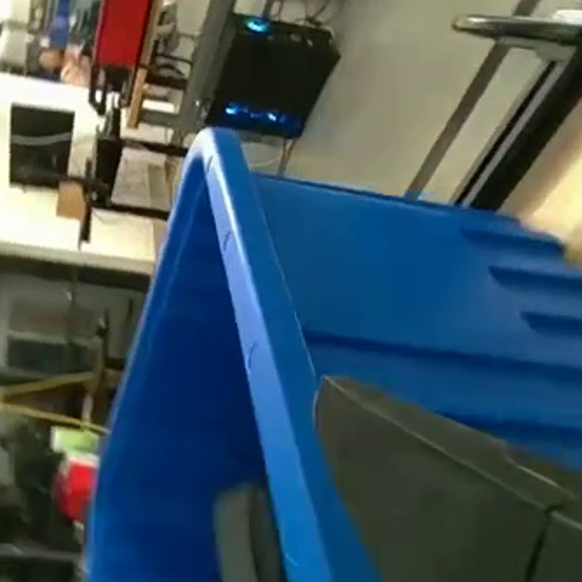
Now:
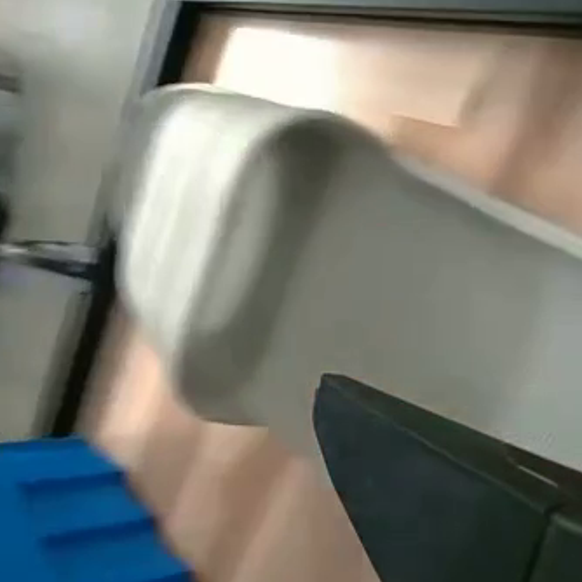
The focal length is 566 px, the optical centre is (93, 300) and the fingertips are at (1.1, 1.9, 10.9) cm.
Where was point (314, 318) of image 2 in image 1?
out of view
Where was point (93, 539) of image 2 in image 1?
[533, 284]
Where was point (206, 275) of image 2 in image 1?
out of view
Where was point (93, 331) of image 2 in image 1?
[557, 103]
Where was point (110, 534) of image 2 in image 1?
[551, 284]
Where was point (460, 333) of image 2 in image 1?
out of view
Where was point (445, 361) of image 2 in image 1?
out of view
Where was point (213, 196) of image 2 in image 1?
out of view
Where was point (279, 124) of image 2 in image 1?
out of view
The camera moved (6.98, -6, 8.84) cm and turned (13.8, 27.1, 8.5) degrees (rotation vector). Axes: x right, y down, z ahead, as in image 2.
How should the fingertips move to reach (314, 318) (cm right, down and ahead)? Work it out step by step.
Match in image 1: out of view, so can't triangulate
Depth ≈ 18.6 cm
Right of the camera = (x - centre x) × depth / focal length = (314 - 93) × 18.6 / 566 = 7.3 cm
Down from the camera = (y - centre y) × depth / focal length = (318 - 300) × 18.6 / 566 = 0.6 cm
Offset = (right, down, depth) - fingertips = (7.3, 0.6, 18.6) - (1.1, 1.9, 10.9) = (6.2, -1.3, 7.7) cm
Would closing now pinch that exact spot? no
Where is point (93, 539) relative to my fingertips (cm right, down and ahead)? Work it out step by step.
Match in image 1: (533, 284)
Lens distortion: small
Without the rotation = (533, 284) rotated by (-13.8, -27.1, -8.5) degrees = (206, 378)
Disparity in y = 378 - 539 = -161 px
Pixels from centre = 378 - 300 = 78 px
Depth = (focal length × move down - pixels from centre × move ahead) / disparity = (566 × (-6) - 78 × 8.84) / (-161) = (-3396 - 689.52) / (-161) = -4085.52 / (-161) = 25.4 cm
Right of the camera = (x - centre x) × depth / focal length = (93 - 93) × 25.4 / 566 = 0.0 cm
Down from the camera = (y - centre y) × depth / focal length = (539 - 300) × 25.4 / 566 = 10.7 cm
Offset = (right, down, depth) - fingertips = (0.0, 10.7, 25.4) - (1.1, 1.9, 10.9) = (-1.1, 8.8, 14.5) cm
Would closing now pinch that exact spot? no
